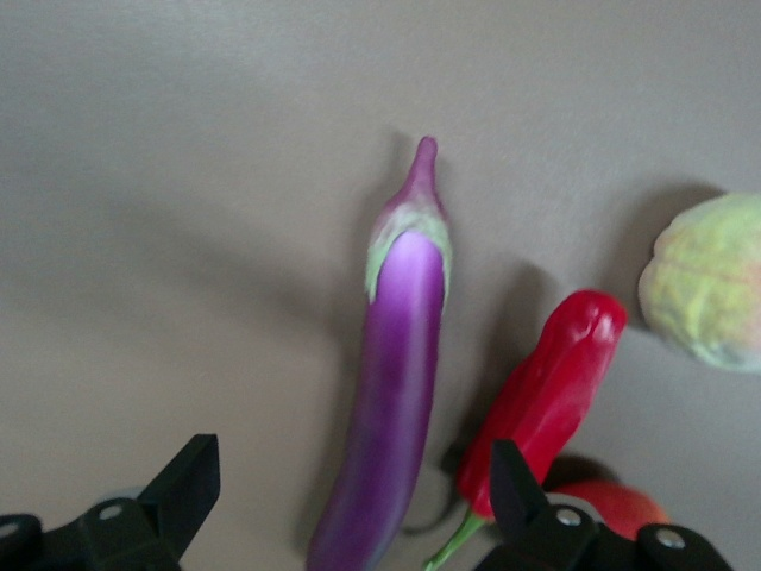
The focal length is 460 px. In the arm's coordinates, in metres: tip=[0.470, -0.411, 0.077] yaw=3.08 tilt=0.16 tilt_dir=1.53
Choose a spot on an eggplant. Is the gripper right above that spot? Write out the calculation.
Eggplant: at (400, 393)
Going straight down, the gripper lands at: (361, 393)
Offset right in the image ≈ 0.018 m
Offset up in the image ≈ 0.003 m
Image right, in the arm's axes = (cos(yaw), sin(yaw)) = (cos(3.08), sin(3.08)) = (-0.998, 0.062)
Image up, in the arm's axes = (-sin(yaw), cos(yaw)) = (-0.062, -0.998)
Move = offset right × image right + offset up × image up = 0.018 × (-0.998, 0.062) + 0.003 × (-0.062, -0.998) = (-0.018, -0.002) m
Target = tip + move = (0.470, -0.411) + (-0.018, -0.002) = (0.452, -0.413) m
Length of the move = √((-0.018)² + (-0.002)²) = 0.018 m
Lined up (within 0.02 m)? 0.018 < 0.02, so yes
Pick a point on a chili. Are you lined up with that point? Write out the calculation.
Chili: at (554, 393)
Going straight down, the gripper lands at: (361, 393)
Offset right in the image ≈ 0.086 m
Offset up in the image ≈ 0.005 m
Image right, in the arm's axes = (cos(yaw), sin(yaw)) = (cos(3.08), sin(3.08)) = (-0.998, 0.062)
Image up, in the arm's axes = (-sin(yaw), cos(yaw)) = (-0.062, -0.998)
Move = offset right × image right + offset up × image up = 0.086 × (-0.998, 0.062) + 0.005 × (-0.062, -0.998) = (-0.086, 0.000) m
Target = tip + move = (0.470, -0.411) + (-0.086, 0.000) = (0.384, -0.411) m
Length of the move = √((-0.086)² + 0.000²) = 0.086 m
Lined up (within 0.02 m)? 0.086 ≥ 0.02, so no
